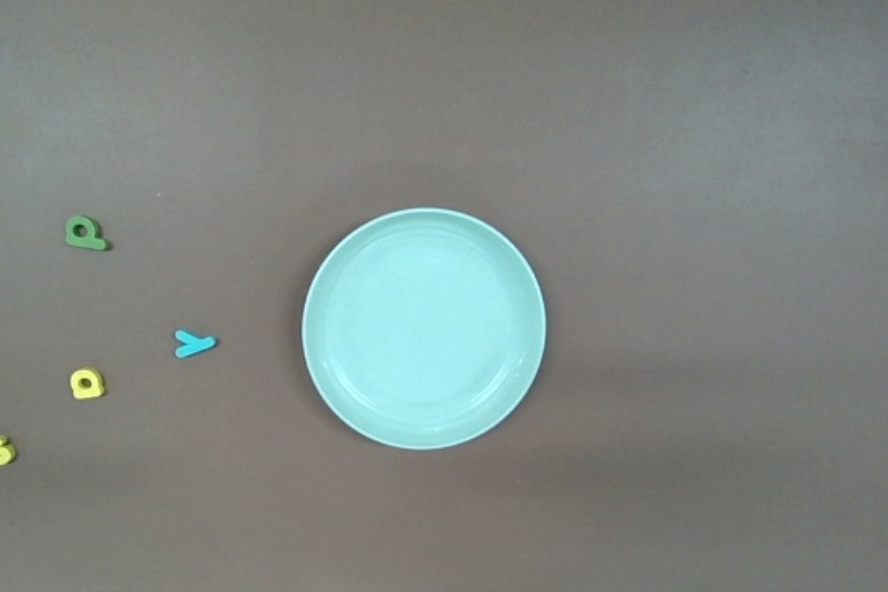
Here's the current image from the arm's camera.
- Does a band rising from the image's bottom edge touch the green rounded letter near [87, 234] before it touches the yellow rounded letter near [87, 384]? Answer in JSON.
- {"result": "no"}
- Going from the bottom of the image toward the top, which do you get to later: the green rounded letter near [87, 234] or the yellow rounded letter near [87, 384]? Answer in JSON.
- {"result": "the green rounded letter"}
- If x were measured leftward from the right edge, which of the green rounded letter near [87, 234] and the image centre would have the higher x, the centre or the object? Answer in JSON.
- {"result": "the object"}
